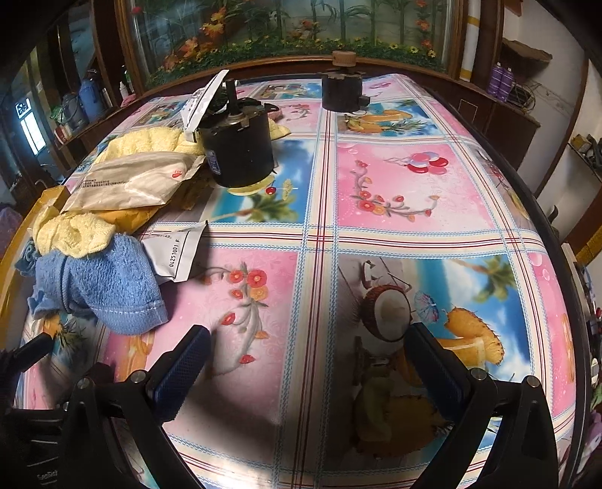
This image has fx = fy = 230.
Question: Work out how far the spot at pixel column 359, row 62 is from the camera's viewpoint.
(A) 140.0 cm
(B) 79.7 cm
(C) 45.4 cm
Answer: (B)

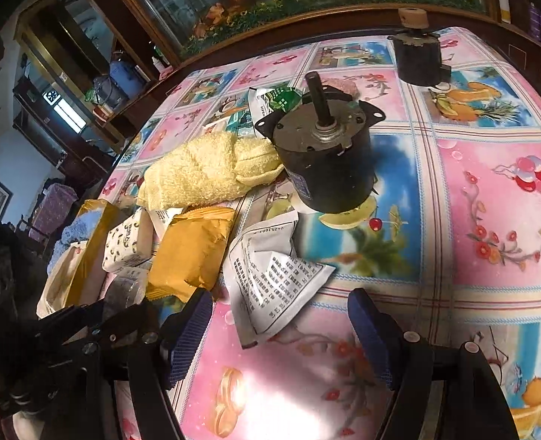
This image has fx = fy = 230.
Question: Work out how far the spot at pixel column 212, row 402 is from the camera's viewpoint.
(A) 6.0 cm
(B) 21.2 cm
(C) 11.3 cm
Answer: (C)

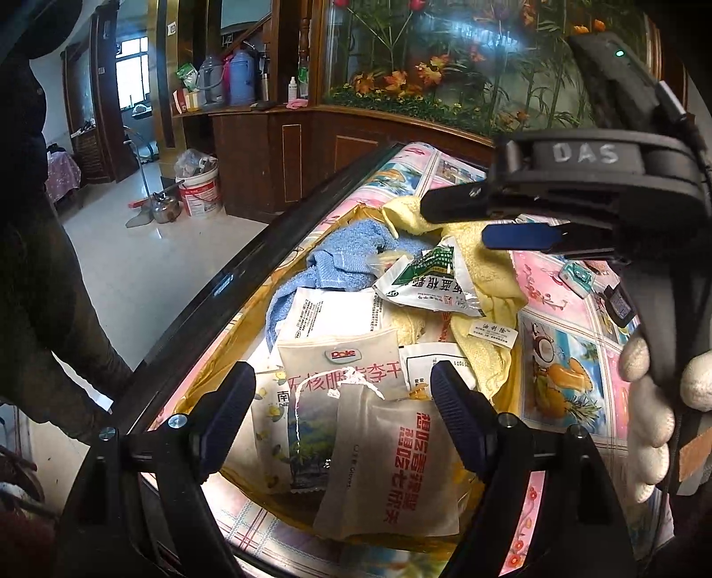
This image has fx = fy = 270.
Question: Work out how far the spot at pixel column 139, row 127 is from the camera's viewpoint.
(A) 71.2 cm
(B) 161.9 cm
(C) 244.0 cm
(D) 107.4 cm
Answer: (C)

